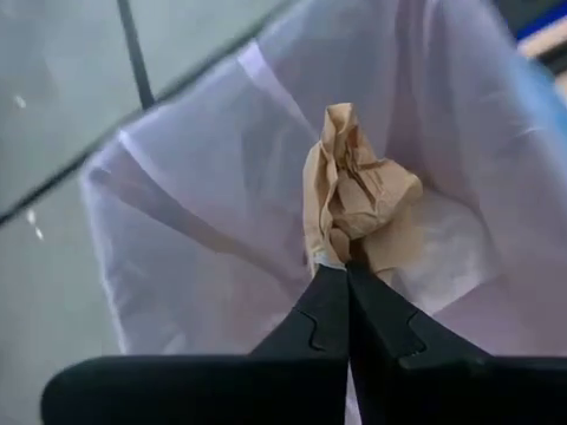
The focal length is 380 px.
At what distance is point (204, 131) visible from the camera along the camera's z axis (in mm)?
189

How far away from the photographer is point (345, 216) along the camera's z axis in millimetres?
120

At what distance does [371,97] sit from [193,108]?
0.085m

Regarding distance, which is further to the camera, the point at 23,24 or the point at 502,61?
the point at 23,24

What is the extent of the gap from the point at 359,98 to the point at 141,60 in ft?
6.093

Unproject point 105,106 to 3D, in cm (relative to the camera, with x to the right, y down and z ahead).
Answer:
(-83.9, -50.1, 188.0)

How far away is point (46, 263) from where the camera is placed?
6.440 ft

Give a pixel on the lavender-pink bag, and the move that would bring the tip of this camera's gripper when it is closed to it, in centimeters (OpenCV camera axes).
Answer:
[203,224], offset (-6.2, -1.3, 10.7)

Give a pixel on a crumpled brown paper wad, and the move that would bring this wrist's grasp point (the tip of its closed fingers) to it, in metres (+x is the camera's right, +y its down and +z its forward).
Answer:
(358, 194), offset (0.006, -0.026, 0.015)

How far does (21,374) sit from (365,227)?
237.6 centimetres

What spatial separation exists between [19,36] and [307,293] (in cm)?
295.9

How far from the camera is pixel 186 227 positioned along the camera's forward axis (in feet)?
0.710

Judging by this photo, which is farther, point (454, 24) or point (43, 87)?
point (43, 87)

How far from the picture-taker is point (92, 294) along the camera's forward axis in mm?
1769

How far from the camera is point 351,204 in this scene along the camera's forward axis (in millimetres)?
121

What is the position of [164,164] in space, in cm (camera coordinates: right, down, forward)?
(-6.0, -2.4, 20.1)

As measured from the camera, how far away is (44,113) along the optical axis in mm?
2141

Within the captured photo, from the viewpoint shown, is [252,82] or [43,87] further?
[43,87]

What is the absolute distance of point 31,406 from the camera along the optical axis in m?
1.880
